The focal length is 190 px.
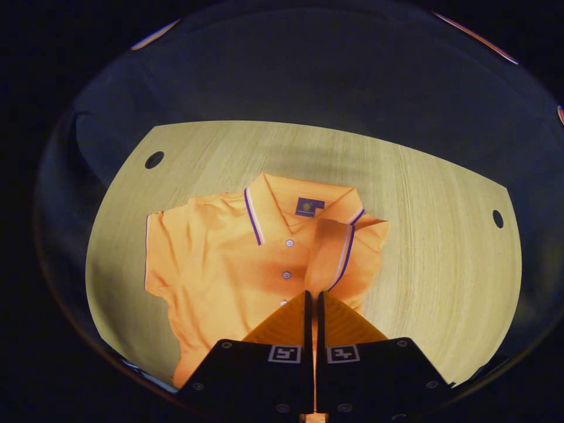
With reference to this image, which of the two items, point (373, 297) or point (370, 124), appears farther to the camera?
point (370, 124)

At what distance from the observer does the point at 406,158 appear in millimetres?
317

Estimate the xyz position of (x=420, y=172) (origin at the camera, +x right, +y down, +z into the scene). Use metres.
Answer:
(0.275, -0.094, 0.299)

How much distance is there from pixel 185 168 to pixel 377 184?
1.178 feet

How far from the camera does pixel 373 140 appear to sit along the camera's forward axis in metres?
0.341

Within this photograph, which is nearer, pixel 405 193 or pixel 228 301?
pixel 228 301

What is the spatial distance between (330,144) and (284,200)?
0.166m

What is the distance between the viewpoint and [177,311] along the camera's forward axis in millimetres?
206

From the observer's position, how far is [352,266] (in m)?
0.213

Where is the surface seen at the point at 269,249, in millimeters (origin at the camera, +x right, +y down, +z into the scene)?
(-17, 57, 243)

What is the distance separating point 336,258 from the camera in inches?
6.10

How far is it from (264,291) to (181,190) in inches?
9.38

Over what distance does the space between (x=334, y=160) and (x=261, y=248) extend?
8.34 inches

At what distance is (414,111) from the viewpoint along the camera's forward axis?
0.230m

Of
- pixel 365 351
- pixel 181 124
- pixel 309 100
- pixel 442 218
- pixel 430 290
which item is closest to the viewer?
pixel 365 351

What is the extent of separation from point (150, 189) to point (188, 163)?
102mm

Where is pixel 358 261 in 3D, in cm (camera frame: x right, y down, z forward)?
(9.5, 7.1, 21.7)

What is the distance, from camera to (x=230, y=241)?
0.255m

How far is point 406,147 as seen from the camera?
330 mm

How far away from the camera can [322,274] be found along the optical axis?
0.492 ft

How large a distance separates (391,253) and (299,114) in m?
0.339

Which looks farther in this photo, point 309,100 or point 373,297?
point 309,100

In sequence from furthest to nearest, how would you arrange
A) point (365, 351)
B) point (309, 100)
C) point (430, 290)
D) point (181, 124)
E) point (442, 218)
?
point (181, 124), point (309, 100), point (442, 218), point (430, 290), point (365, 351)
